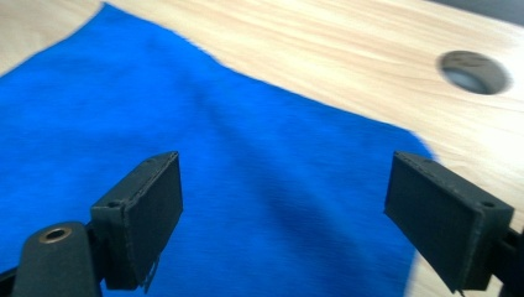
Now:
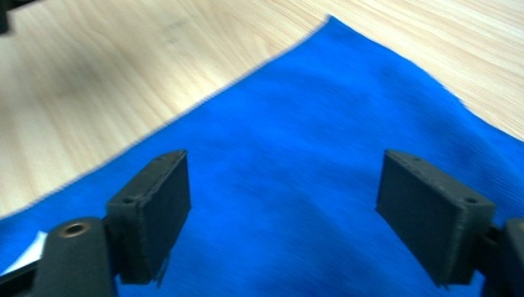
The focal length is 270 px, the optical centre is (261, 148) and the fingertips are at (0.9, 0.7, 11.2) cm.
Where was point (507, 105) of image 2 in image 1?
[256, 54]
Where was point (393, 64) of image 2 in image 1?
[159, 37]
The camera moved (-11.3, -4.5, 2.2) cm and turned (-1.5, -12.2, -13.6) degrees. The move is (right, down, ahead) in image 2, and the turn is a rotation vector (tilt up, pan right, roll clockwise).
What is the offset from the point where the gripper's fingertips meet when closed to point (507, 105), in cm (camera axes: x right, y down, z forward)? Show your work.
In image 1: (256, 54)
Lens distortion: small
With the camera's turn undone = (256, 54) rotated by (1.5, 12.2, 13.6) degrees = (338, 52)
Parallax in x = 338 - 507 = -169 px
Pixels from centre = 338 - 261 = 77 px
Depth = (focal length × move right - pixels from centre × move ahead) / parallax = (270 × (-11.3) - 77 × 2.2) / (-169) = (-3051 - 169.4) / (-169) = -3220.4 / (-169) = 19.1 cm
Right of the camera ≈ 17.6 cm
Down from the camera ≈ -3.0 cm
Offset = (right, down, depth) - fingertips = (17.6, -3.0, 19.1) - (0.9, 0.7, 11.2) = (16.7, -3.7, 7.9) cm
Is that point where the fingertips would close? no
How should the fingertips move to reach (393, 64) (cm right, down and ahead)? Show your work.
In image 1: (159, 37)
Lens distortion: small
With the camera's turn undone = (159, 37) rotated by (1.5, 12.2, 13.6) degrees = (248, 20)
Parallax in x = 248 - 393 = -145 px
Pixels from centre = 248 - 261 = -13 px
Depth = (focal length × move right - pixels from centre × move ahead) / parallax = (270 × (-11.3) - (-13) × 2.2) / (-145) = (-3051 - (-28.6)) / (-145) = -3022.4 / (-145) = 20.8 cm
Right of the camera = (x - centre x) × depth / focal length = (393 - 261) × 20.8 / 270 = 10.2 cm
Down from the camera = (y - centre y) × depth / focal length = (64 - 148) × 20.8 / 270 = -6.5 cm
Offset = (right, down, depth) - fingertips = (10.2, -6.5, 20.8) - (0.9, 0.7, 11.2) = (9.3, -7.2, 9.6) cm
Is that point where the fingertips would close? no
